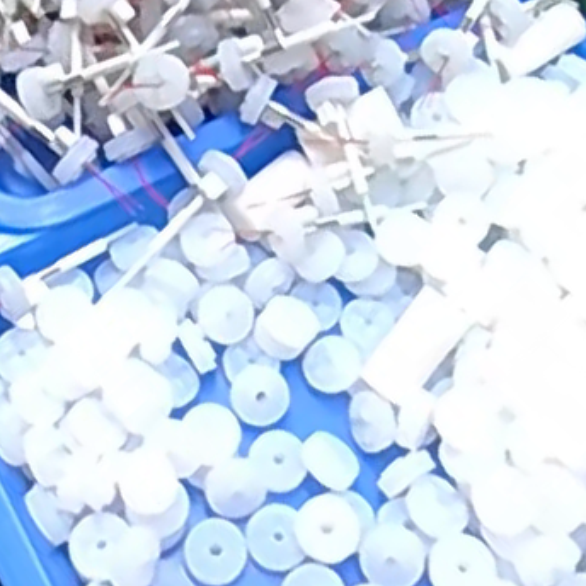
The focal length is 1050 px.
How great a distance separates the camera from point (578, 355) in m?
0.389

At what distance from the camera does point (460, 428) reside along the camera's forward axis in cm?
37.7

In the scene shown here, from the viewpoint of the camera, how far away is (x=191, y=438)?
0.366m

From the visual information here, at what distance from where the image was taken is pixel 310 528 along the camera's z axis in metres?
0.360

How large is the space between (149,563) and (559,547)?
0.427ft

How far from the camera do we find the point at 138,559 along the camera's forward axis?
34.3cm

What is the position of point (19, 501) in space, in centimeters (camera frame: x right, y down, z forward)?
(-9.1, 6.8, 35.0)

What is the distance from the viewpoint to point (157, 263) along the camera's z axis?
392 millimetres

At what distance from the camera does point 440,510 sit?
370mm

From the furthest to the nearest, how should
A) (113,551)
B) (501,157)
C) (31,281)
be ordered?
(501,157), (31,281), (113,551)

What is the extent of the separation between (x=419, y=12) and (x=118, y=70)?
14.1 cm

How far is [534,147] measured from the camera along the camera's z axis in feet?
1.406

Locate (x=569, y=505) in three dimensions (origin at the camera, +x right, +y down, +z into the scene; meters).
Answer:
(0.089, 0.067, 0.362)

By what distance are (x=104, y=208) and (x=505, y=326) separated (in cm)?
15.4

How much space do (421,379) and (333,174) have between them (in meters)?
0.084

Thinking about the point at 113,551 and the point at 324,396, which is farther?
the point at 324,396

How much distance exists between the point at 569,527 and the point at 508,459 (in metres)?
0.028

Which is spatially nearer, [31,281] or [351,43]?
[31,281]

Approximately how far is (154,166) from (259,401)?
99 millimetres

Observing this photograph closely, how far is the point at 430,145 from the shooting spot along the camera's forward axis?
15.98 inches

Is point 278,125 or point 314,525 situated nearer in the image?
point 314,525

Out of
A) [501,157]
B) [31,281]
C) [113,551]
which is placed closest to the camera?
[113,551]

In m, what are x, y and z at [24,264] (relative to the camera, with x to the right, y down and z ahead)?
(-0.100, -0.010, 0.386)
